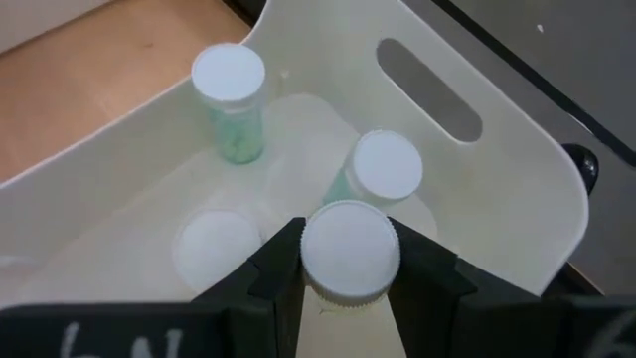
What is the true 3D distance from the surface at (84, 58) to the surface at (494, 98), in millimeters? Leave out the unit. -> 213
From this vantage point, how far off is the surface at (25, 259), in millimeters? Leave out the unit. -> 139
What's the camera's distance to the surface at (172, 147), in millimeters? Leave out the unit. -> 152
Camera-to-surface at (564, 166) range, in millimeters? Leave out the unit. -> 109
